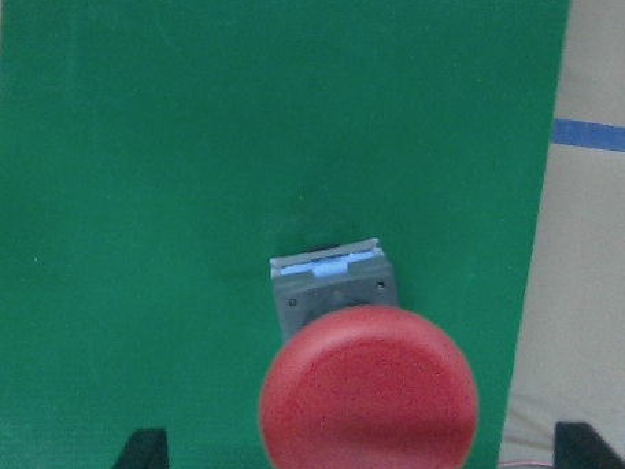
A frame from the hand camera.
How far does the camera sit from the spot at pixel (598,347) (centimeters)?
27.2 centimeters
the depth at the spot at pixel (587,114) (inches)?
9.9 inches
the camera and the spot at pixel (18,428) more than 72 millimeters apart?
yep
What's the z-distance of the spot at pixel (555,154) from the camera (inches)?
10.0 inches
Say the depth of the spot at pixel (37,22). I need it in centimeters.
15.9 centimeters
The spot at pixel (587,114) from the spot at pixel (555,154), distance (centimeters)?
2.0 centimeters
